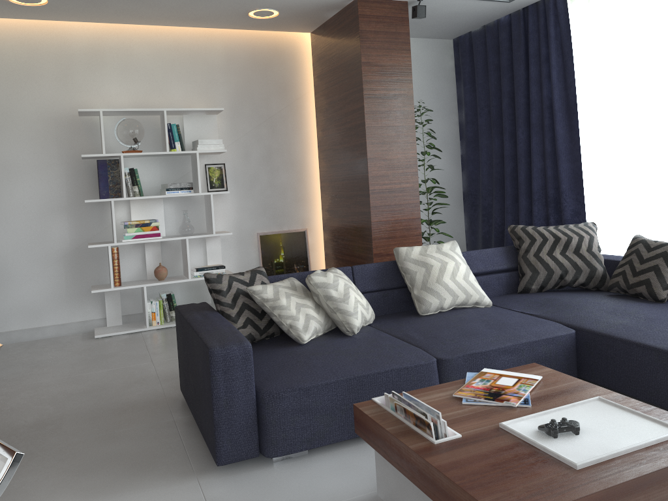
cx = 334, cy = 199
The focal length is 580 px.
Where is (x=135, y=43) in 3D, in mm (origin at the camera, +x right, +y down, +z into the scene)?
(-1713, -1343, 4970)

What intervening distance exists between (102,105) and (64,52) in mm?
506

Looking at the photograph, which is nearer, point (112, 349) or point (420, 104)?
point (112, 349)

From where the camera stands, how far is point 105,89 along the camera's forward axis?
16.0 ft

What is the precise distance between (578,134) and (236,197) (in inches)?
118

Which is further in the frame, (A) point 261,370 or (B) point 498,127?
(B) point 498,127

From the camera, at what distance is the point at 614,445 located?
1.57 m

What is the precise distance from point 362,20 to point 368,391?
305cm

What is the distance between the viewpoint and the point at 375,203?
457 centimetres

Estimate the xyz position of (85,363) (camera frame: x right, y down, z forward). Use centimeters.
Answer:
(-168, 111, 390)

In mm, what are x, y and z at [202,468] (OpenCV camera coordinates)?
(-527, 1079, 2311)

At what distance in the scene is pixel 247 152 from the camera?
5.35 metres

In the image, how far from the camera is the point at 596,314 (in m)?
3.04

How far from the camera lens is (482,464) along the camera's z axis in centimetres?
151

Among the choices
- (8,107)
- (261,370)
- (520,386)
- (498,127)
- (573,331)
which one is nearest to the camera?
(520,386)

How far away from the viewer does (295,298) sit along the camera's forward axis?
297cm

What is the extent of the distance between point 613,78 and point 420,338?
9.15 feet

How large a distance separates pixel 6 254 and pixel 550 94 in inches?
184

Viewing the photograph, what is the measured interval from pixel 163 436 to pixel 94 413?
562mm

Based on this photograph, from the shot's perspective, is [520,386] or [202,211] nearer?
[520,386]

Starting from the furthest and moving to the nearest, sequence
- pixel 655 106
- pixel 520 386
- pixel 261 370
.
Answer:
pixel 655 106
pixel 261 370
pixel 520 386

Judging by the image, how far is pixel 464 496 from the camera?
140 cm

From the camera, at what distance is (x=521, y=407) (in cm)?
187
